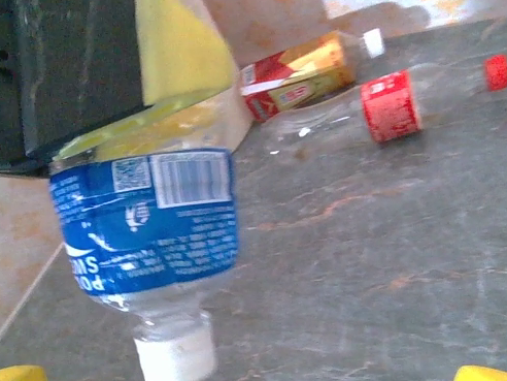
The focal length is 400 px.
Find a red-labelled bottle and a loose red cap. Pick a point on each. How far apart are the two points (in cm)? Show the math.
Red-labelled bottle: pixel (389, 104), depth ≈ 38.4 cm
Loose red cap: pixel (498, 71), depth ≈ 35.5 cm
Offset across the image ≈ 9.0 cm
Depth offset = 38.4 - 35.5 = 2.9 cm
Straight-line distance = sqrt(offset across the image^2 + depth offset^2) = sqrt(9.0^2 + 2.9^2) = 9.5 cm
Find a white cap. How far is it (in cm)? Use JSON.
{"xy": [176, 360], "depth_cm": 15.4}
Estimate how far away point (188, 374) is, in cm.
15.5
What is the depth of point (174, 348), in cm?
15.3
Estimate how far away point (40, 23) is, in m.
0.113
